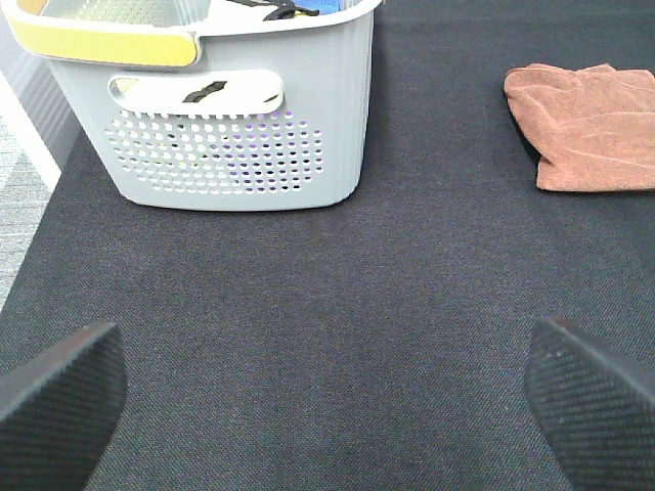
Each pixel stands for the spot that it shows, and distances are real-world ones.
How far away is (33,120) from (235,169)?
329 mm

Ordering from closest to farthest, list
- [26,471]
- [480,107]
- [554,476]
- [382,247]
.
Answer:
[26,471] < [554,476] < [382,247] < [480,107]

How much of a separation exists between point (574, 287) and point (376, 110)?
27.5cm

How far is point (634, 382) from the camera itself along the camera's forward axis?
0.09 meters

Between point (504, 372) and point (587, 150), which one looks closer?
point (504, 372)

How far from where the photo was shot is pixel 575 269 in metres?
0.42

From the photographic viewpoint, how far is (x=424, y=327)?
1.283 feet

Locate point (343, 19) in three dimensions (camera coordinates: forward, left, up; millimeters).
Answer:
(327, -11, 131)

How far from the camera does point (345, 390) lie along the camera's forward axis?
36.1 centimetres

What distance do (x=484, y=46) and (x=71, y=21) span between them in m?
0.48

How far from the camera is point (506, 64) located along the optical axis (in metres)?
0.61

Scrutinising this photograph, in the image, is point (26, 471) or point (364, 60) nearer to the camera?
point (26, 471)

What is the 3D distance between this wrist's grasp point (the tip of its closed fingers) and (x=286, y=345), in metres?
0.27

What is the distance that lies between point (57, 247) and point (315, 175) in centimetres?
23.9

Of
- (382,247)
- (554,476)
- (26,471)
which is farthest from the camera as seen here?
(382,247)

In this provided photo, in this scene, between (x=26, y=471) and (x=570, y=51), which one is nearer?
(x=26, y=471)

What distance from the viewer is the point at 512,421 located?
34.3 cm

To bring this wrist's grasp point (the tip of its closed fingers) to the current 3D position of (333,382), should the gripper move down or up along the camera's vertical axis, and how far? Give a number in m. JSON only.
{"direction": "down", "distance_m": 0.083}

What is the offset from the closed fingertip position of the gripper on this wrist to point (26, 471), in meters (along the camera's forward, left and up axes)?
(-0.040, 0.048, -0.008)

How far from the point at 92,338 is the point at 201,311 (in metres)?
0.31

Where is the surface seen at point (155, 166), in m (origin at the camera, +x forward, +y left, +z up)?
(0.433, 0.146, 0.049)

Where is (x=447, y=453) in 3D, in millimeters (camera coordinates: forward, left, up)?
(332, -80, -150)

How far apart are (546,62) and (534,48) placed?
31 millimetres

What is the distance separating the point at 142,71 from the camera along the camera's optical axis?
0.35 meters

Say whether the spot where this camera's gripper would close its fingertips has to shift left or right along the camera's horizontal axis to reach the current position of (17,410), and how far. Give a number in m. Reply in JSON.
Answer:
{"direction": "left", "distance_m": 0.047}

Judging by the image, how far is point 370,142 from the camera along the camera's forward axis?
530 mm

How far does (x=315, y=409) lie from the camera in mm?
353
